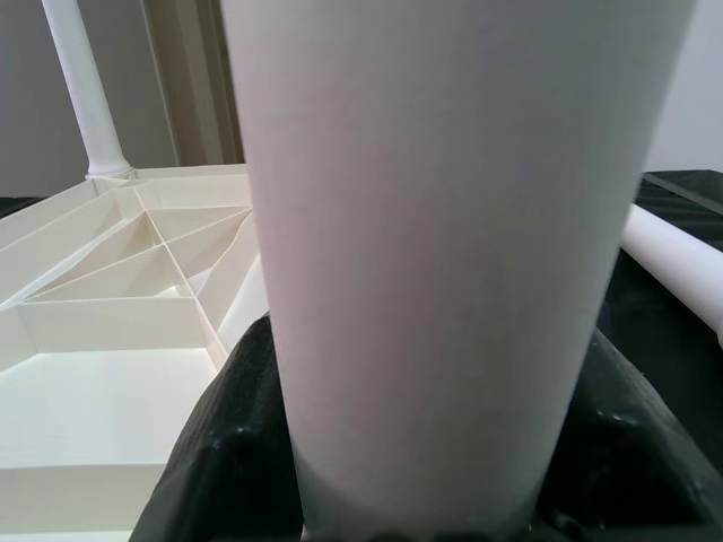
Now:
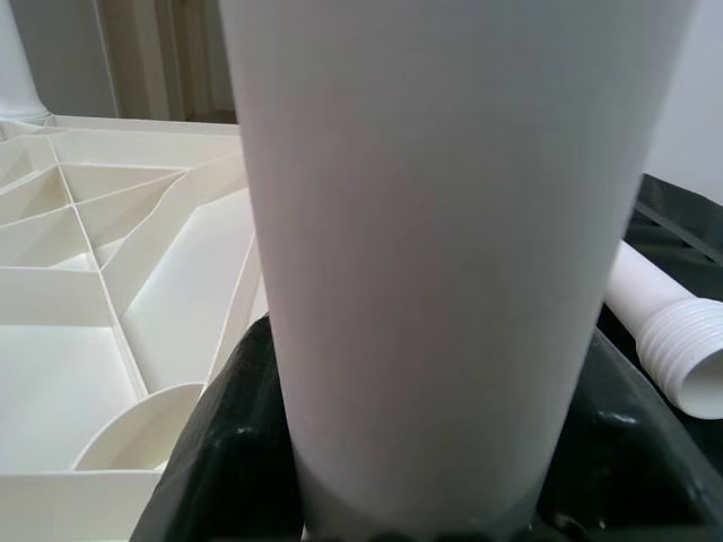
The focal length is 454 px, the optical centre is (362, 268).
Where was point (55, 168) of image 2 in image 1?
[144, 214]
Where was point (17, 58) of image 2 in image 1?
[106, 123]
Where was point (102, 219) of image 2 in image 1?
[189, 254]
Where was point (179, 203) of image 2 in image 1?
[253, 235]
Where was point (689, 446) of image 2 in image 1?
on the gripper
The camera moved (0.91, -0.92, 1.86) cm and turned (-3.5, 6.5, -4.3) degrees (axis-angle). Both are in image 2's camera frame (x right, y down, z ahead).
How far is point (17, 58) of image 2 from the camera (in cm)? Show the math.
Match in image 1: (106, 123)
Lens distortion: small
Without the rotation = (106, 123) rotated by (3.5, -6.5, 4.3) degrees = (40, 57)
Shift in x = 40 − 17 = 23 px
Pixels from centre = 40 − 362 = -322 px
Depth = (focal length × move right − pixels from centre × move ahead) ÷ shift = (454 × 0.91 − (-322) × 1.86) ÷ 23 = (413.14 − (-598.92)) ÷ 23 = 1012.06 ÷ 23 = 44.0 cm
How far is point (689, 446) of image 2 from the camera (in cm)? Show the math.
Match in image 1: it moves with the camera, so can't triangulate
Depth ≈ 5.8 cm
